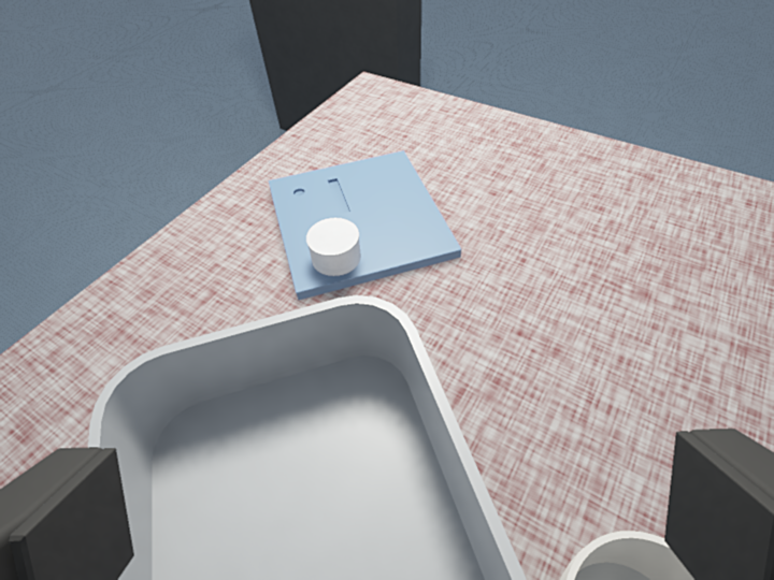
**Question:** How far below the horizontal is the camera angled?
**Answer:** 51 degrees

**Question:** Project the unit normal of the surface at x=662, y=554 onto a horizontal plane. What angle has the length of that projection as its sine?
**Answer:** 87 degrees

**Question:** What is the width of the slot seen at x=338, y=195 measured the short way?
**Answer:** 0.4 inches

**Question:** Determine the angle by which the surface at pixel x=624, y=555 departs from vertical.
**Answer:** 9 degrees

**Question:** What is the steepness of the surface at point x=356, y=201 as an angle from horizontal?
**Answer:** 0 degrees

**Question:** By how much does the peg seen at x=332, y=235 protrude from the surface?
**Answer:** 1.1 inches

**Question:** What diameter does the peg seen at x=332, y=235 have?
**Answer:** 1.8 inches

